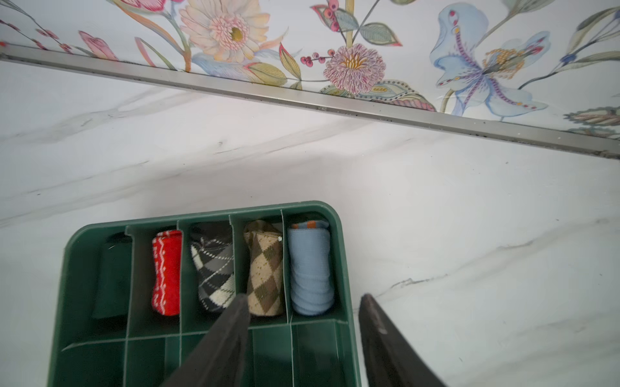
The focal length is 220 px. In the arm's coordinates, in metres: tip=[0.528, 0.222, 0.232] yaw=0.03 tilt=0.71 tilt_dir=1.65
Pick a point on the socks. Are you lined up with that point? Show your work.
Socks: pixel (310, 268)
Spot straight below the gripper: (305, 266)
Offset right in the picture ~ 0.006 m
Offset up in the picture ~ -0.001 m
Picture right, in the arm's axes = (cos(yaw), sin(yaw)) = (cos(0.03), sin(0.03)) = (1.000, 0.030)
Picture up, in the arm's axes = (-sin(yaw), cos(yaw)) = (-0.030, 1.000)
Move = offset right * picture right + offset up * picture up = 0.006 * (1.000, 0.030) + (-0.001) * (-0.030, 1.000) = (0.006, -0.001) m
New position = tip + move = (0.528, 0.222) + (0.006, -0.001) = (0.534, 0.221) m
Distance to move = sqrt(0.006**2 + (-0.001)**2) = 0.006 m
Lined up (within 0.02 m)? 0.006 < 0.02, so yes
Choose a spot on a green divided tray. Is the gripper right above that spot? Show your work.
Green divided tray: pixel (236, 219)
Spot straight below the gripper: (305, 266)
Offset right in the picture ~ -0.079 m
Offset up in the picture ~ 0.049 m
Picture right, in the arm's axes = (cos(yaw), sin(yaw)) = (cos(0.03), sin(0.03)) = (1.000, 0.030)
Picture up, in the arm's axes = (-sin(yaw), cos(yaw)) = (-0.030, 1.000)
Move = offset right * picture right + offset up * picture up = -0.079 * (1.000, 0.030) + 0.049 * (-0.030, 1.000) = (-0.080, 0.047) m
New position = tip + move = (0.528, 0.222) + (-0.080, 0.047) = (0.448, 0.269) m
Distance to move = sqrt((-0.080)**2 + 0.047**2) = 0.093 m
Lined up (within 0.02 m)? 0.093 >= 0.02, so no
